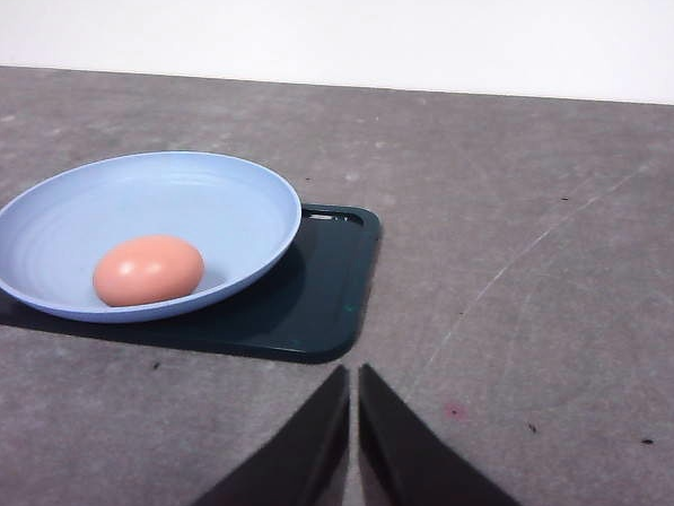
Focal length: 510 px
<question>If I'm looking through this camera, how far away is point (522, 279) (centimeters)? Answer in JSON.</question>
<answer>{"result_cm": 35}</answer>
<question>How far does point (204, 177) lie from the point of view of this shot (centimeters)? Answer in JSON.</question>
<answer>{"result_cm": 43}</answer>
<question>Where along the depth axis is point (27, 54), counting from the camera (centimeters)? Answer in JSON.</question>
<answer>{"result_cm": 77}</answer>
